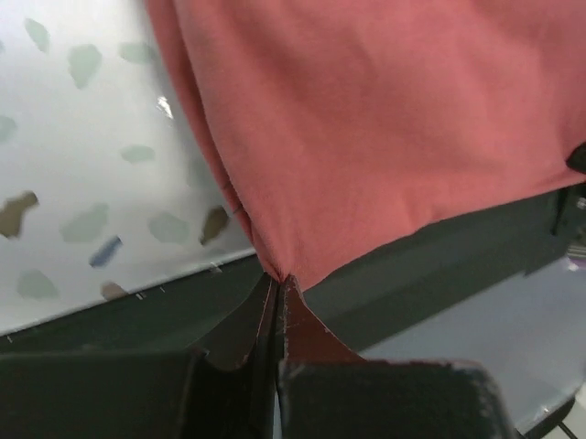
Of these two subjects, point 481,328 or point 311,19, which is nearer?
point 311,19

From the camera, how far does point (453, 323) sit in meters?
0.31

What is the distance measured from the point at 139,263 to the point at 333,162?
0.316 ft

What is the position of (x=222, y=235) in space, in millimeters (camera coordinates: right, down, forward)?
(-36, 6, 169)

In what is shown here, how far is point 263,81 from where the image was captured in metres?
0.13

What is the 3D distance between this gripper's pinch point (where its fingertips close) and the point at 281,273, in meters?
0.007

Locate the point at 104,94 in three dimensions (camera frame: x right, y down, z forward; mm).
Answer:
(-67, -44, 122)

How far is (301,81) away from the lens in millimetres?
140

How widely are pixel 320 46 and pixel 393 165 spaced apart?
66mm

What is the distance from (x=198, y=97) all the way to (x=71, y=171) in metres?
0.05

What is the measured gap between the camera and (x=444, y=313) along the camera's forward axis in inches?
11.67

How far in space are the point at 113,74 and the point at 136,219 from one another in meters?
0.06

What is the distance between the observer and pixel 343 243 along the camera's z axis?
169 mm

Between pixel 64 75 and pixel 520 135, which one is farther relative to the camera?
pixel 520 135

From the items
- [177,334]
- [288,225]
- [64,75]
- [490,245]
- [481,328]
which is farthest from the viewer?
[481,328]

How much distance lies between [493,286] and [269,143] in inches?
10.66

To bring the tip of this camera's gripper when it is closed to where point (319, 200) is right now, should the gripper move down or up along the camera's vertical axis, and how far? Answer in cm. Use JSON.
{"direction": "up", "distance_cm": 3.4}

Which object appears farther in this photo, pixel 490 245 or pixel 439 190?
pixel 490 245

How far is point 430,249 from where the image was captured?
248 mm

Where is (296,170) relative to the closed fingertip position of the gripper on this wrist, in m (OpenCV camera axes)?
(0.007, -0.046, 0.003)

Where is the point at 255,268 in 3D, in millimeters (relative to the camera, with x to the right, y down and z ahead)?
(-23, 24, 185)

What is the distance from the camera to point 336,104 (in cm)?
14.9

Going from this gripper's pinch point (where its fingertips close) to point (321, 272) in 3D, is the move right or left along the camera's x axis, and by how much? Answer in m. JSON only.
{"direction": "right", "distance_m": 0.019}

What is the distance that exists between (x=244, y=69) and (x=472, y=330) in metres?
0.32

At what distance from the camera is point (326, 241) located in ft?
0.54

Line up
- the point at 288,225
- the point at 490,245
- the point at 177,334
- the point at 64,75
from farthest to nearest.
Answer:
the point at 490,245 > the point at 177,334 > the point at 288,225 > the point at 64,75

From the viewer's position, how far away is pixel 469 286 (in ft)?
0.97
